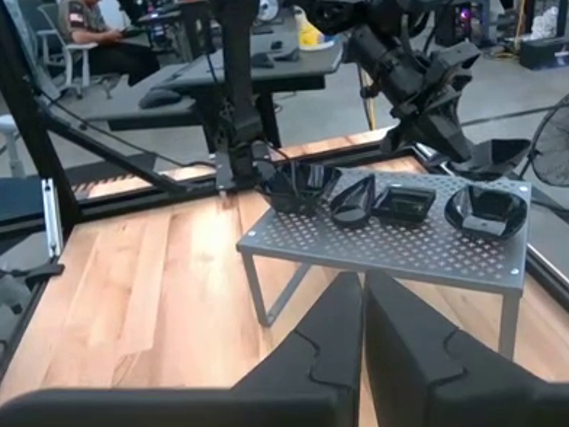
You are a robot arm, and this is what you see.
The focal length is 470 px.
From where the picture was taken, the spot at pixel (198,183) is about 101.3 centimetres away.
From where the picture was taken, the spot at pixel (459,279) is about 45.8 centimetres away.
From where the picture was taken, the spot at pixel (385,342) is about 8.0 centimetres away.
